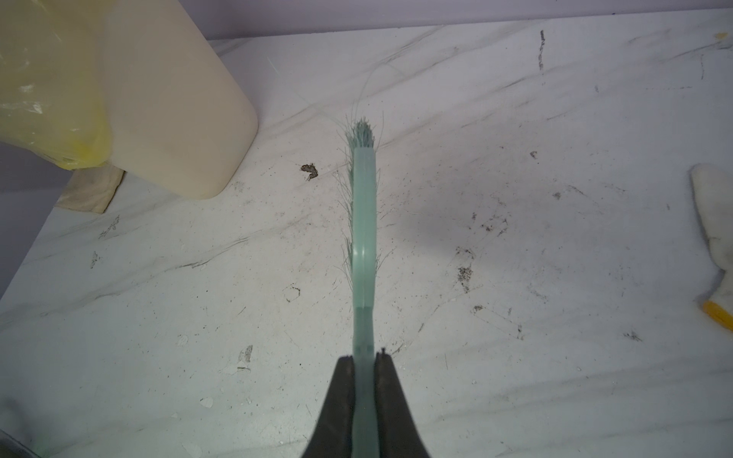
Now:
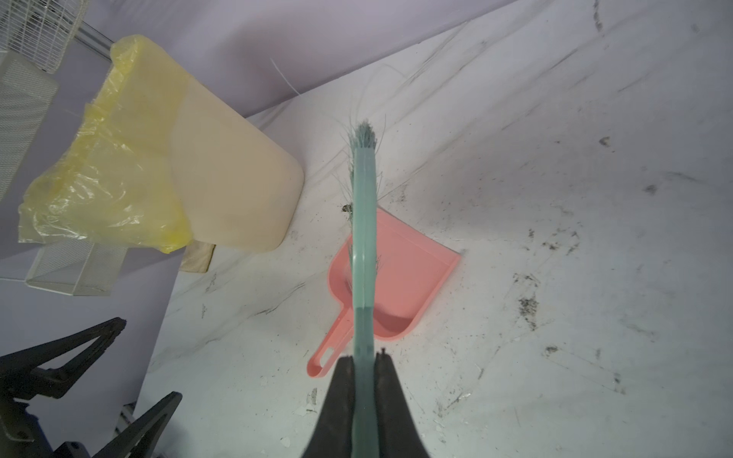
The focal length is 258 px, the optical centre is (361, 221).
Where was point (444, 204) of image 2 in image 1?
[405, 180]
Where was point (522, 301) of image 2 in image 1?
[461, 269]
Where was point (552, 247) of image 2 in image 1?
[488, 229]
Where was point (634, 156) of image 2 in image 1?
[550, 169]
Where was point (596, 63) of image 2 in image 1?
[535, 93]
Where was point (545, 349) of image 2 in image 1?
[473, 308]
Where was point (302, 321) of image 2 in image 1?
[240, 277]
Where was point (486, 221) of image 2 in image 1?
[440, 201]
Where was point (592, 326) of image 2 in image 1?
[508, 291]
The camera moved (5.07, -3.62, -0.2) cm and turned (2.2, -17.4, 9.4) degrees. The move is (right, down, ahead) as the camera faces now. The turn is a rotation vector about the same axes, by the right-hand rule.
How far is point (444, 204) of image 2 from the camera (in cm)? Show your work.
In image 1: (405, 180)
Lens distortion: small
With the camera's turn undone = (405, 180) rotated by (-2.2, 17.4, -9.4) degrees = (484, 172)
Disparity in x = 484 - 444 = 40 px
Pixels from centre = 484 - 361 = 123 px
Depth = (focal length * move right - pixels from centre * move ahead) / disparity = (258 * 5.07 - 123 * (-0.2)) / 40 = (1308.06 - (-24.6)) / 40 = 1332.66 / 40 = 33.3 cm
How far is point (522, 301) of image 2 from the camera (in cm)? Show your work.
In image 1: (461, 269)
Lens distortion: small
With the camera's turn undone = (461, 269) rotated by (-2.2, 17.4, -9.4) degrees = (577, 262)
Disparity in x = 577 - 522 = 55 px
Pixels from centre = 577 - 361 = 216 px
Depth = (focal length * move right - pixels from centre * move ahead) / disparity = (258 * 5.07 - 216 * (-0.2)) / 55 = (1308.06 - (-43.2)) / 55 = 1351.26 / 55 = 24.6 cm
